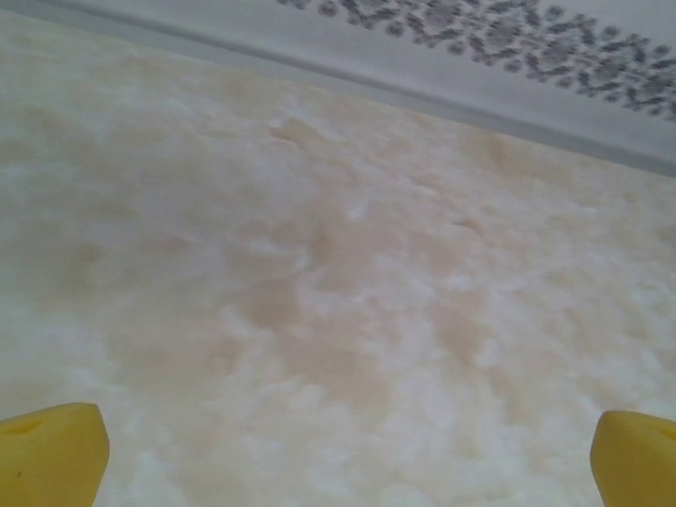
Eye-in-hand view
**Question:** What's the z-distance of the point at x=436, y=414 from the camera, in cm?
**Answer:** 30.6 centimetres

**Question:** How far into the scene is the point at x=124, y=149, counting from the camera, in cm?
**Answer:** 32.3 centimetres

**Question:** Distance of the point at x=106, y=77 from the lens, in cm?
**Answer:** 34.5 centimetres

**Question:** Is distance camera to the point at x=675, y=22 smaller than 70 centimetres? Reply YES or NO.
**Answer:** YES

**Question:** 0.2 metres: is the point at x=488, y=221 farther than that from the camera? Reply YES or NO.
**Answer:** YES

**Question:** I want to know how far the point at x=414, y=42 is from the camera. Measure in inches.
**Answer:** 16.7 inches

